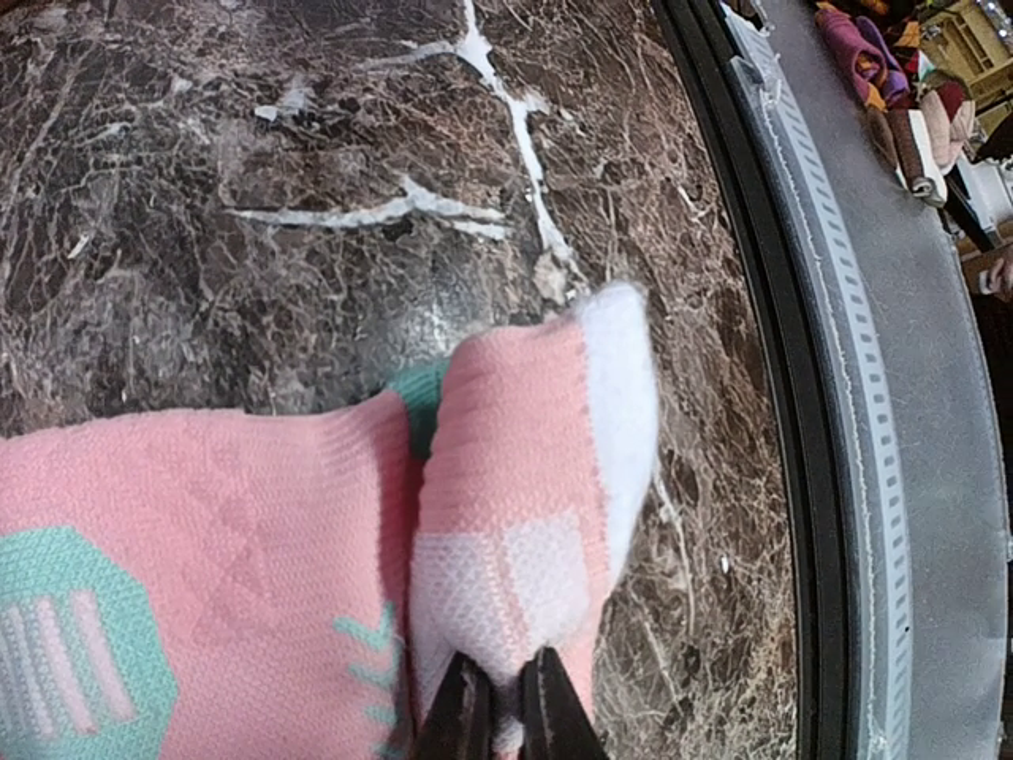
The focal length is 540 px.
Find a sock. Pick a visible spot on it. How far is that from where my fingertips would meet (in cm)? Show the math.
Where the fingertips would meet: at (506, 670), depth ≈ 9.2 cm
Sock: at (540, 466), depth ≈ 8.2 cm
Ahead = object depth − fingertip depth = 8.2 − 9.2 = -1.0 cm
Right of the fingertips ≈ 0.5 cm
Down from the fingertips ≈ -4.1 cm
Total distance = √(ahead² + right² + down²) = √((-1.0)² + 0.5² + (-4.1)²) = 4.2 cm
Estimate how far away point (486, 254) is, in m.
0.14
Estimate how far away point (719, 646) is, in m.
0.15
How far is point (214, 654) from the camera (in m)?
0.08
